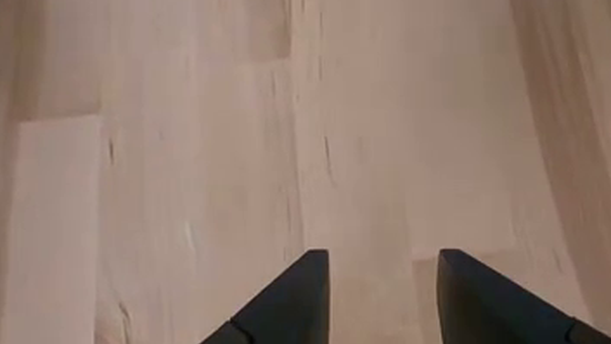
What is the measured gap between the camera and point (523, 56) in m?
0.267

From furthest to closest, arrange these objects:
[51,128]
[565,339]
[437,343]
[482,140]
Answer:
[51,128] → [482,140] → [437,343] → [565,339]

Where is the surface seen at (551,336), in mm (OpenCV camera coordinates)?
(31, 21, 69)

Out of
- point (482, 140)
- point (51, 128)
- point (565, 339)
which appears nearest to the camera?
point (565, 339)

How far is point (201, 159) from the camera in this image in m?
0.266

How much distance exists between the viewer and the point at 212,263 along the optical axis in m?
0.251

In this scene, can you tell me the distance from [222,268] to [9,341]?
9.6cm

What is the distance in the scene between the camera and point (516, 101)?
26.1cm

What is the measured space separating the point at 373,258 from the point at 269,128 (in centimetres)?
7.8

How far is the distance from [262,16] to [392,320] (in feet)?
0.529

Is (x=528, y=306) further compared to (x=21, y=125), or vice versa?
(x=21, y=125)

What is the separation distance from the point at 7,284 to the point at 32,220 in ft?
0.097

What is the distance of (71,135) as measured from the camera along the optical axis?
0.904ft

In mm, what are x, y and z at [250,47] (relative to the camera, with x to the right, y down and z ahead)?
(-27, -62, 282)

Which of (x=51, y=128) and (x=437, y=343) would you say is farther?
(x=51, y=128)

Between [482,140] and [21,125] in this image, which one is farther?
[21,125]

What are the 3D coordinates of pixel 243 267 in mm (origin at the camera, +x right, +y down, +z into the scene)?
(-27, 42, 249)

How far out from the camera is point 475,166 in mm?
253

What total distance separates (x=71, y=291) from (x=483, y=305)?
0.713 feet

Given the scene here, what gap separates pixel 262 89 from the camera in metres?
0.274

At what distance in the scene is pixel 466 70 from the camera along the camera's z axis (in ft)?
0.879

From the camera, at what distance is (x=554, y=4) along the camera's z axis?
0.900ft
